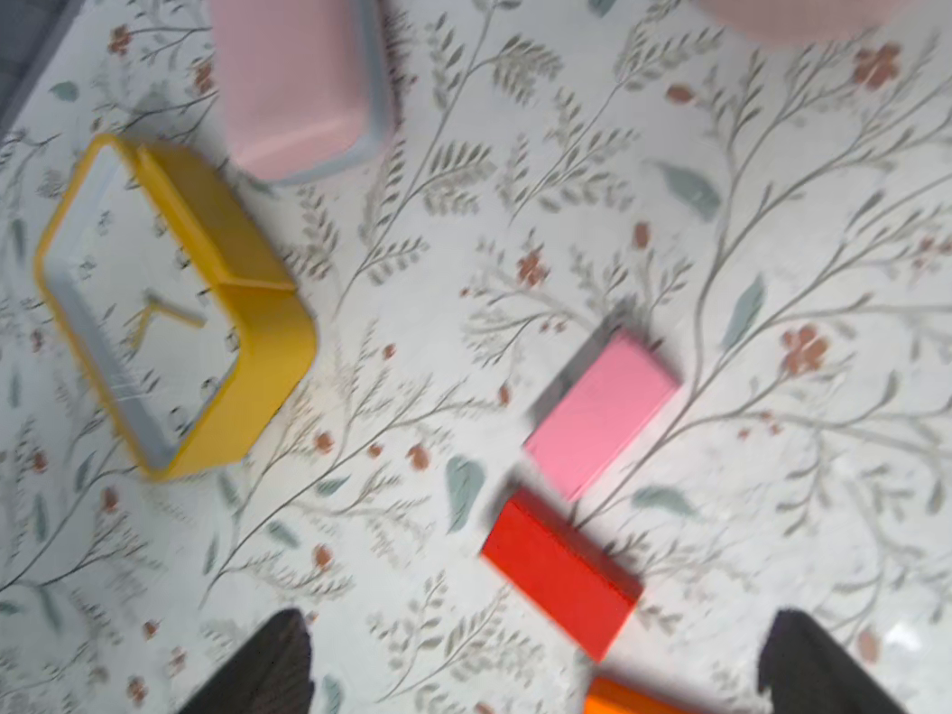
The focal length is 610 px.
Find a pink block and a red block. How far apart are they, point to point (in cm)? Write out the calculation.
Pink block: pixel (605, 410), depth ~ 22.7 cm
Red block: pixel (546, 557), depth ~ 23.9 cm
Gap across the image ~ 6.0 cm
Depth gap = 23.9 - 22.7 = 1.2 cm
Total distance = sqrt(gap across the image**2 + depth gap**2) = sqrt(6.0**2 + 1.2**2) = 6.1 cm
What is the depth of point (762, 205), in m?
0.218
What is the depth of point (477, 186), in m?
0.265
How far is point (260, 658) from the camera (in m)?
0.082
